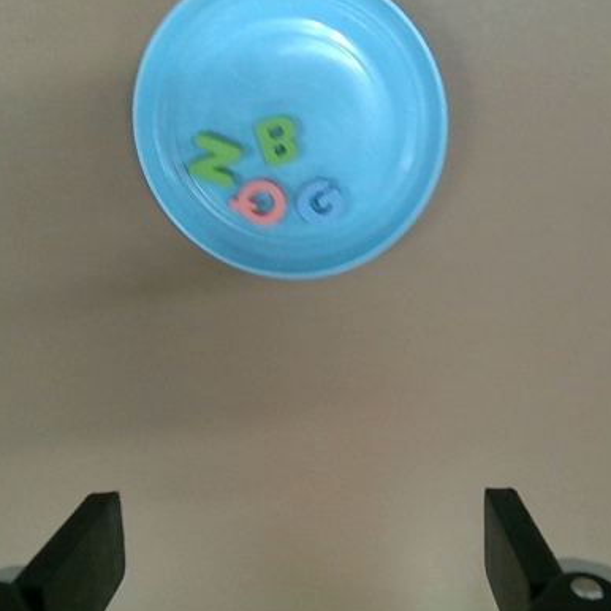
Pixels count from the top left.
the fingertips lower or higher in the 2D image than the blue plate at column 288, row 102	lower
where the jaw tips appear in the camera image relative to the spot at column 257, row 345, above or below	below
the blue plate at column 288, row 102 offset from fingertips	1 inch left, 6 inches up, 10 inches forward
